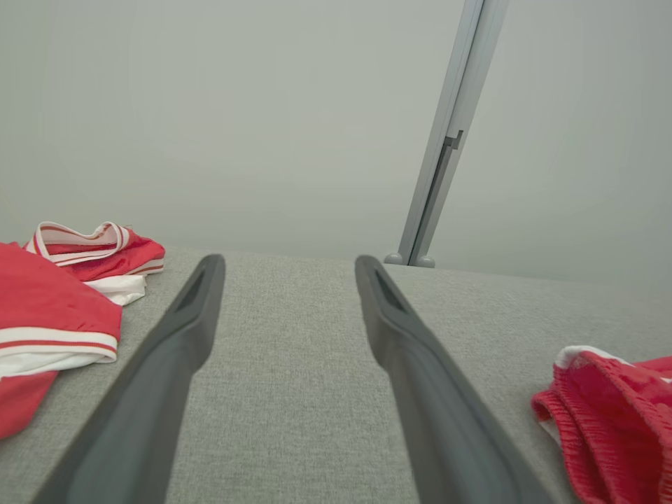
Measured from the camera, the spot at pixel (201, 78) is 22 inches away.
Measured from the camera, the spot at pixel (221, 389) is 9 inches away.
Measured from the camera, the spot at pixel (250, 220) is 27 inches away.
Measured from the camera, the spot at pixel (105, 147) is 23 inches away.
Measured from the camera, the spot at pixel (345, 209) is 27 inches away.
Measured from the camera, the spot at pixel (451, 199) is 28 inches away.
